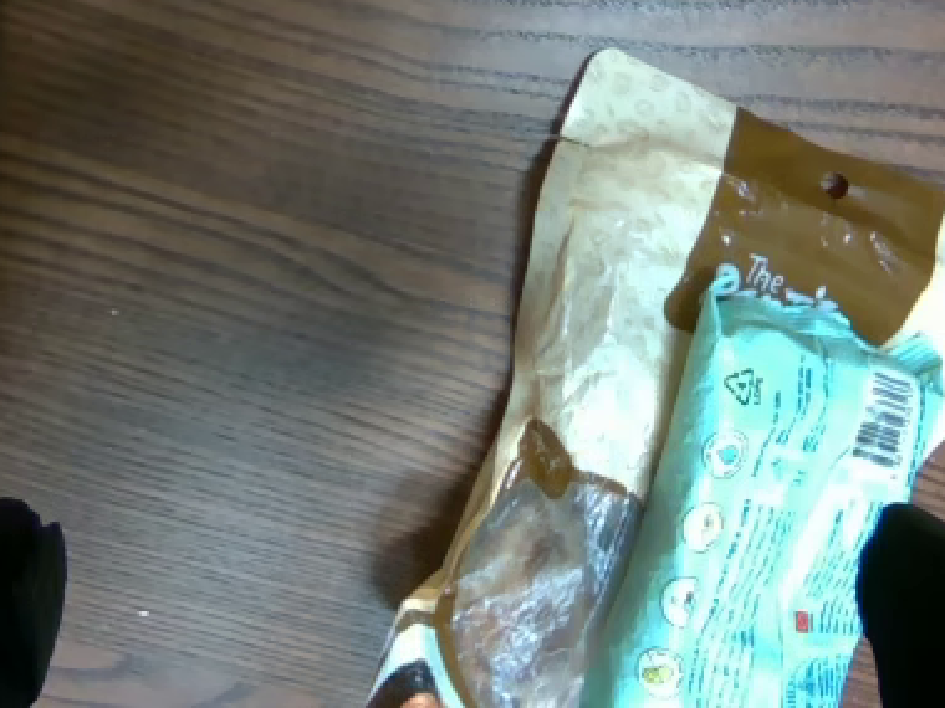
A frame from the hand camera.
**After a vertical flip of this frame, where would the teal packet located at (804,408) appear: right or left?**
Right

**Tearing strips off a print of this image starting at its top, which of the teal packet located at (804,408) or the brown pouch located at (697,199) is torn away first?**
The brown pouch

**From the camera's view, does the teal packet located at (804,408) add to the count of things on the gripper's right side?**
Yes

